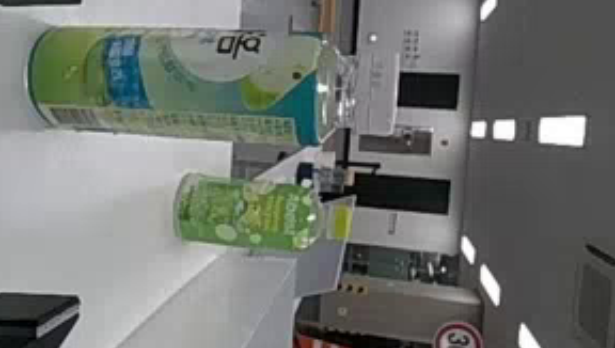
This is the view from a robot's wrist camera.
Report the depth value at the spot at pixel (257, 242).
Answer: 40.6 cm
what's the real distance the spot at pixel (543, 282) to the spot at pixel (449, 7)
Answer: 570.1 cm
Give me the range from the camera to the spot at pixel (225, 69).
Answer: 21.2 cm
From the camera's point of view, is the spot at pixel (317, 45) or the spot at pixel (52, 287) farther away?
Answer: the spot at pixel (52, 287)
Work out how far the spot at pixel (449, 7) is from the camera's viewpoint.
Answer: 869.3 cm
